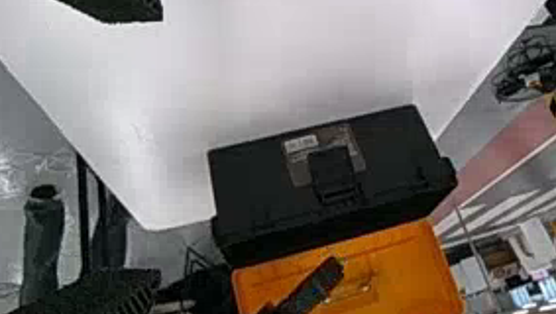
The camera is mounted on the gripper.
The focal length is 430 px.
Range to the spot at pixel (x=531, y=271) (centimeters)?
It's roughly 666.9 cm from the lens.
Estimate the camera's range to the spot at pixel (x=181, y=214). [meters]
0.840 m from the camera.
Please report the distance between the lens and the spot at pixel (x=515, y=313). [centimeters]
Estimated at 693.8 cm.
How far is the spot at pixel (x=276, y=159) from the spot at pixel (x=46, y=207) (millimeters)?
Roughly 2123 mm in a straight line.
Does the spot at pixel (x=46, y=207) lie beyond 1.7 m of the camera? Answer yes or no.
yes
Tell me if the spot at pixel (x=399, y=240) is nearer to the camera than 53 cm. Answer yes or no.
no
